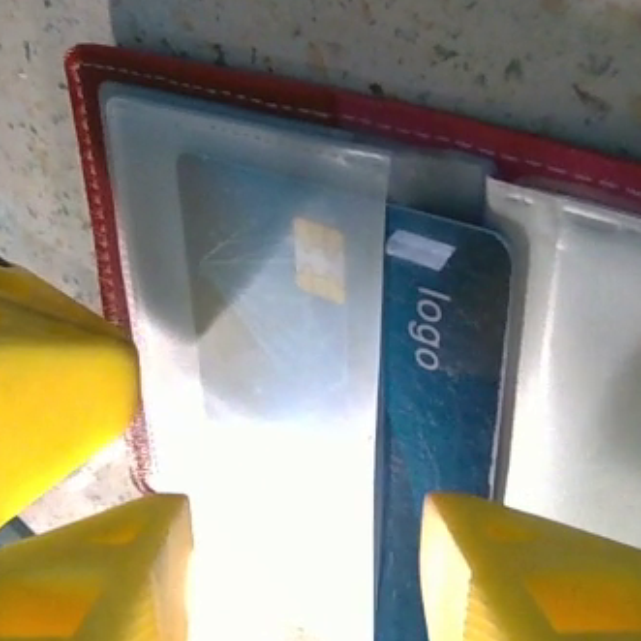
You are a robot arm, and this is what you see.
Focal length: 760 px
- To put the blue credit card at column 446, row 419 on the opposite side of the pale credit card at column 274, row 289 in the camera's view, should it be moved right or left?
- Left
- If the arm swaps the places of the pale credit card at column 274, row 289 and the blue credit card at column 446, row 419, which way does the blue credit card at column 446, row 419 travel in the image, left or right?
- Left
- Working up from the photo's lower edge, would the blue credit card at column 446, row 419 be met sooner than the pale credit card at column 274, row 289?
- Yes
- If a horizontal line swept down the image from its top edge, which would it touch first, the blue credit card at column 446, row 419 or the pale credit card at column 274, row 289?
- The pale credit card
